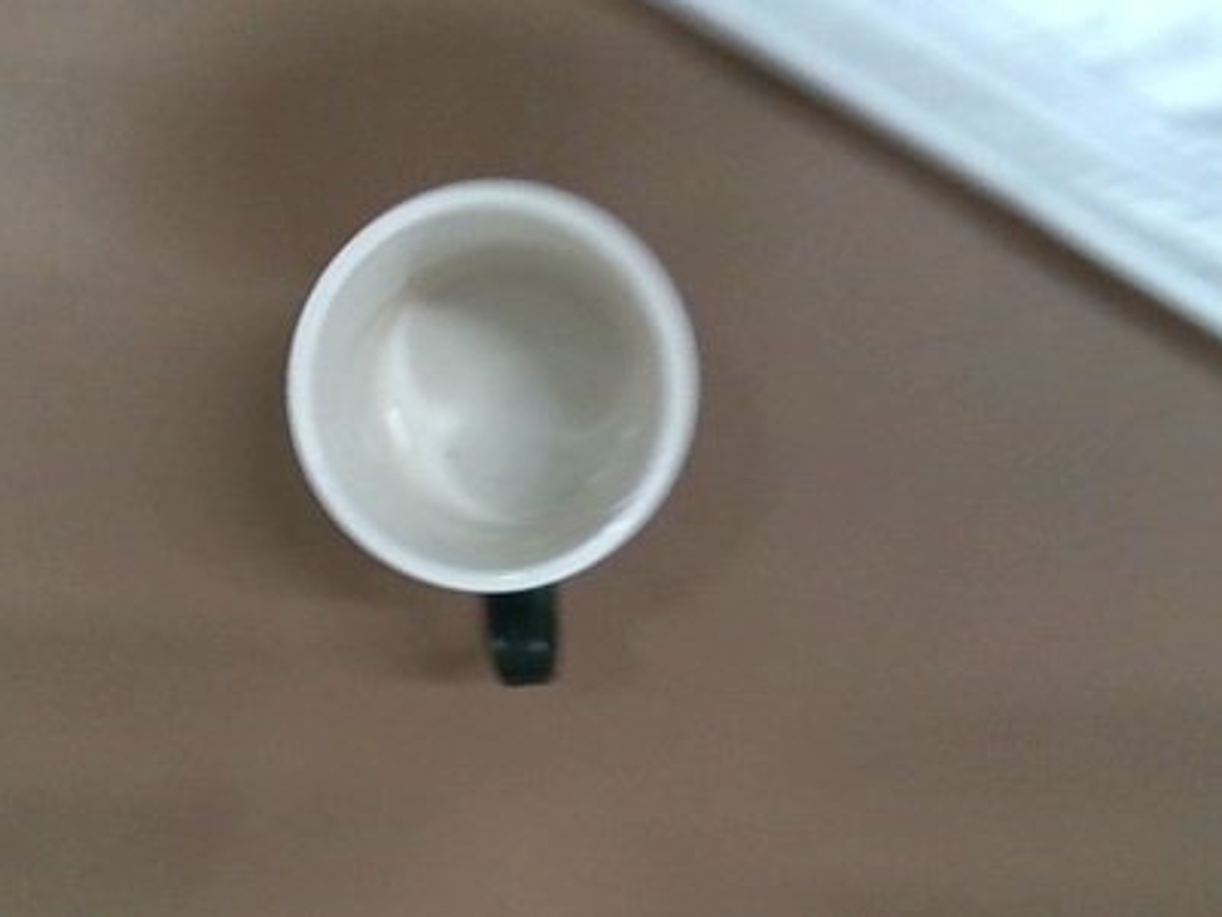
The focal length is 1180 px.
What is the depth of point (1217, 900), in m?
0.361
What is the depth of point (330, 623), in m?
0.355
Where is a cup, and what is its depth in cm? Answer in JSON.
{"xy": [495, 370], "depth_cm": 32.6}
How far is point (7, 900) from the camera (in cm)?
36.8
